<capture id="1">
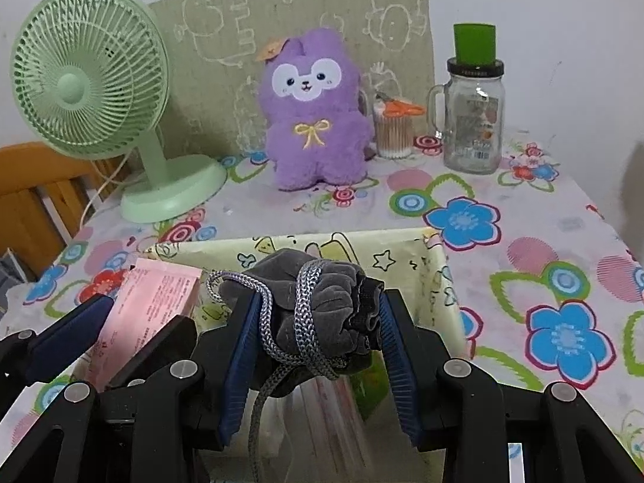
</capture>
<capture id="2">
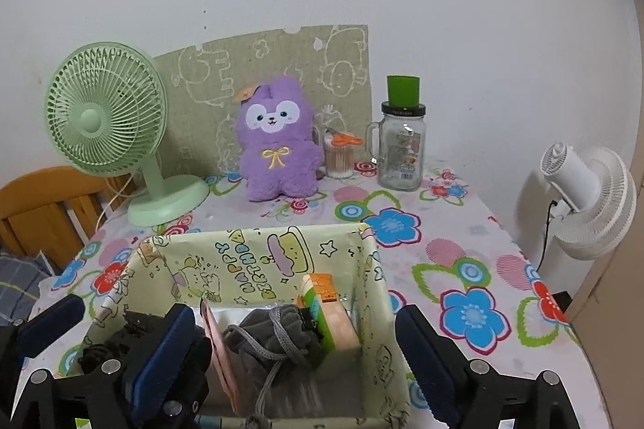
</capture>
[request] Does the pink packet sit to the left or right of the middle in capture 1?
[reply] left
